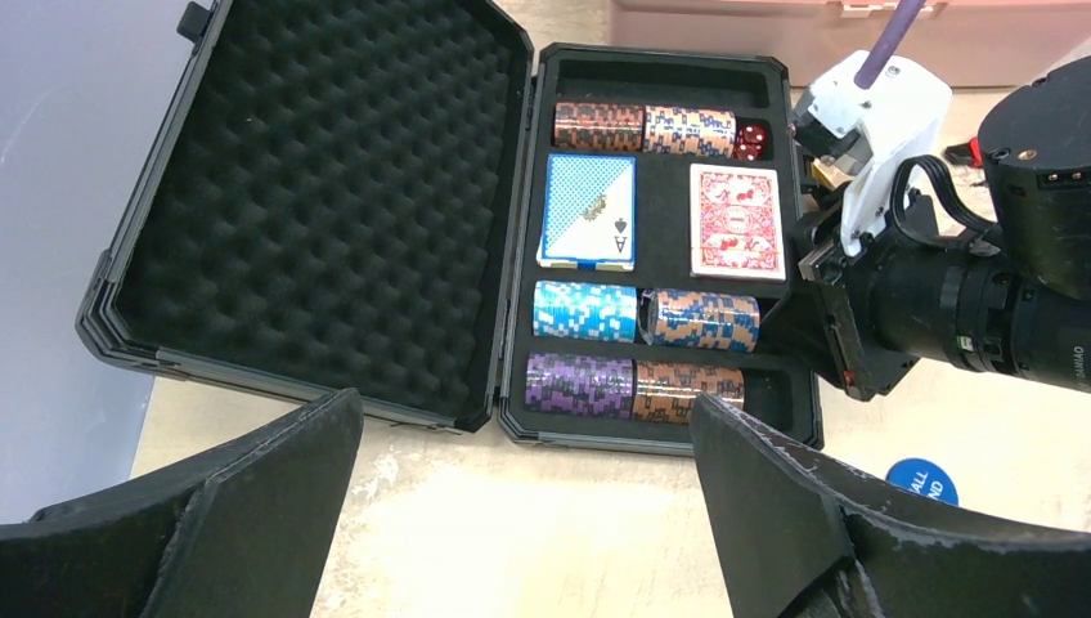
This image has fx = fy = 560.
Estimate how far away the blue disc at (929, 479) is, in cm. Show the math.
Physical size ≈ 4.5 cm
Endpoints: (892, 467), (954, 488)
Size in pixels = √((954 − 892)² + (488 − 467)²) = 65 px
Depth = focal length × physical size / size in pixels = 560 × 4.5 / 65 = 38.8 cm
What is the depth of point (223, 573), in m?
0.085
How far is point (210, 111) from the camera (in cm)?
27.8
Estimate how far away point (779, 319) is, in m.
0.344
